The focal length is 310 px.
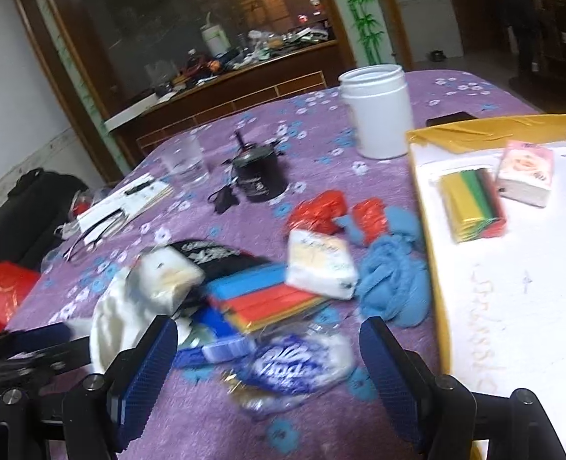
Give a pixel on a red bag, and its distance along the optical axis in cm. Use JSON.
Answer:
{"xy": [5, 295], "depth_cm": 62.7}

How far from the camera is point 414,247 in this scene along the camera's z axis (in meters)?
0.223

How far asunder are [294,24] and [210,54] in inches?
17.09

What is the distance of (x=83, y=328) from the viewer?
0.734 ft

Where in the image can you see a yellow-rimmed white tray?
(558, 295)

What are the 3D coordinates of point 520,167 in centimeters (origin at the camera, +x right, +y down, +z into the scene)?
(21.5, -5.7, 21.3)

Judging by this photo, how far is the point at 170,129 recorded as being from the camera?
1.380 meters

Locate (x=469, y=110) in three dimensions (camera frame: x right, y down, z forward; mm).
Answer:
(300, -192, 401)

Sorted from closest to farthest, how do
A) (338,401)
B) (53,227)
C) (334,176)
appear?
(338,401), (334,176), (53,227)

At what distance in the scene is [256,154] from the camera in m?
0.365

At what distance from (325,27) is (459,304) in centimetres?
129.4

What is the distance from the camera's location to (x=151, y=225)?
43.1 centimetres

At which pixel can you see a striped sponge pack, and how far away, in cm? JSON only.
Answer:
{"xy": [476, 205], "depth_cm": 21.4}

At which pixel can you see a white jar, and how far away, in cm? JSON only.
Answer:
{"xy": [378, 110], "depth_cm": 33.0}

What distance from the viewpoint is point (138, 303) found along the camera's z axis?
196mm

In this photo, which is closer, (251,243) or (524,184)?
(524,184)

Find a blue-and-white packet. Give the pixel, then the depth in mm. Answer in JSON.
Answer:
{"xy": [288, 368], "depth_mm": 161}

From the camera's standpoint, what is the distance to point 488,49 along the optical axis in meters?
3.355

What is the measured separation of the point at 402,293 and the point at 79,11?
1946 mm

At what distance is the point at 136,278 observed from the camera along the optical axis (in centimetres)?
20.6

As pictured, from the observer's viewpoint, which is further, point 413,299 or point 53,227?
point 53,227

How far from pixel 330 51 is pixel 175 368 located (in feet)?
4.167

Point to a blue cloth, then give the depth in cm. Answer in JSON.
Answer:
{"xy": [396, 275], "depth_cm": 17.8}
